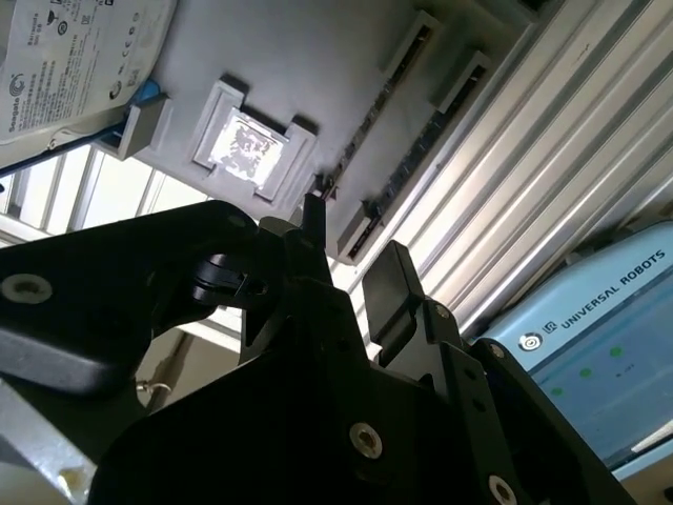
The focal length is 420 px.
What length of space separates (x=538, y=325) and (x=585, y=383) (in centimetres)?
8.5

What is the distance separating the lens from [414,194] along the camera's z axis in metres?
0.286

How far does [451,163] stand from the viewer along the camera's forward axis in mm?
274

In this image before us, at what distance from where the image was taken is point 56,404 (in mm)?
61

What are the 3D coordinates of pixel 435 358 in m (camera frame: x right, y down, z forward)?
(0.023, 0.025, 0.097)

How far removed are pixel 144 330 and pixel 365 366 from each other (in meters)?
0.039

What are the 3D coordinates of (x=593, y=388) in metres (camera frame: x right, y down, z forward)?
(0.212, 0.113, 0.338)

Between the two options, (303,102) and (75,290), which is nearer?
(75,290)

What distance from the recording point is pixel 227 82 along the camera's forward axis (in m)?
0.237

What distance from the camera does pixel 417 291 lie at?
0.418ft

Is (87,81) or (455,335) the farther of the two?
(87,81)

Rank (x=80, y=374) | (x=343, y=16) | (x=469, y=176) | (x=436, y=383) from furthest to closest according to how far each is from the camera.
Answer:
(x=469, y=176) > (x=343, y=16) > (x=436, y=383) > (x=80, y=374)

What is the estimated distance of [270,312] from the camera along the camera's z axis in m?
0.106

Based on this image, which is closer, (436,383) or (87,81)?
(436,383)

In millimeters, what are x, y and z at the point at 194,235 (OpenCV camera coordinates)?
(-32, -4, 93)

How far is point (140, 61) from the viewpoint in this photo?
0.694ft

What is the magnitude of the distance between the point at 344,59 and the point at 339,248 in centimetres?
11.7

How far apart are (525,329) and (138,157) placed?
0.293 metres

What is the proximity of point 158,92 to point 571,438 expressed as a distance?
0.256 metres

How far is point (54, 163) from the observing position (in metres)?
0.274

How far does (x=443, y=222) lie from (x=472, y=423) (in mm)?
233

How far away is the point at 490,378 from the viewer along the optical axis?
0.346 ft

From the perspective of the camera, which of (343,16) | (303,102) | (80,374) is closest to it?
(80,374)
